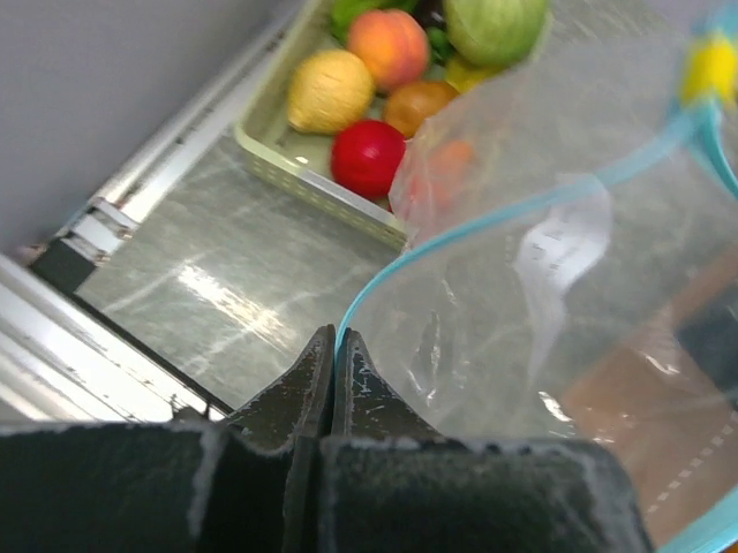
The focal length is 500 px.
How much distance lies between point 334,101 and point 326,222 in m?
0.11

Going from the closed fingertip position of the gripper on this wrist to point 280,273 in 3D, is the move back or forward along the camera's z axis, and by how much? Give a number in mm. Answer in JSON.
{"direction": "forward", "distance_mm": 318}

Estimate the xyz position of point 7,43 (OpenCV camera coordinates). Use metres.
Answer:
(-0.215, -0.139, 0.291)

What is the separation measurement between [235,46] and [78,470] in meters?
0.56

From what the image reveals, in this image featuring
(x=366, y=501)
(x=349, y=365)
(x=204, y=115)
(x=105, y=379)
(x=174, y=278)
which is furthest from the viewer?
(x=204, y=115)

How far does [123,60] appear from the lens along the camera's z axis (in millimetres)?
388

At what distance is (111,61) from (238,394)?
28.8 cm

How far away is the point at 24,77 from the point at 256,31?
27.3cm

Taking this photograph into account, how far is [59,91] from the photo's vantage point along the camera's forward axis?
35.2 centimetres

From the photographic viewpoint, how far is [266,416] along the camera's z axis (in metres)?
0.08

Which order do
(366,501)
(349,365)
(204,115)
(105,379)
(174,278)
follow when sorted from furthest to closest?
(204,115) > (174,278) > (105,379) > (349,365) > (366,501)

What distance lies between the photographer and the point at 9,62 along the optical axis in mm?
301

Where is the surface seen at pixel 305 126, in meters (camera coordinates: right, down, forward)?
(-0.059, -0.139, 0.460)

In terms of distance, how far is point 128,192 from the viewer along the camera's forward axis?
469 millimetres

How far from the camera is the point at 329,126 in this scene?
462 millimetres

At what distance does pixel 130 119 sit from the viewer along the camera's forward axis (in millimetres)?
444

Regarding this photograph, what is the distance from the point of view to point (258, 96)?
1.353 ft

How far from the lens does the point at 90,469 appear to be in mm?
32

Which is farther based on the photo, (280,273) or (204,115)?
(204,115)

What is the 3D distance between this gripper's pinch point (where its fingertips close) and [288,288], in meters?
0.32

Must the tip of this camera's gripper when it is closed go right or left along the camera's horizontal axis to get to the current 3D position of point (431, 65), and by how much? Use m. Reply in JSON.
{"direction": "right", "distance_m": 0.074}

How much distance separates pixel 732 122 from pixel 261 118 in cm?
61.0

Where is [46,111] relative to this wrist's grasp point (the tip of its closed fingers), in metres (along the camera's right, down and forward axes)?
(-0.225, -0.138, 0.205)

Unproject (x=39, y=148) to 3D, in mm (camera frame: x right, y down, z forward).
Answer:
(-250, -98, 372)

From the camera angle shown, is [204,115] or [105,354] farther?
[204,115]

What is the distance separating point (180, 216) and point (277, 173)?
0.333 feet

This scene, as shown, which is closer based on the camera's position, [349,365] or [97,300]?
[349,365]
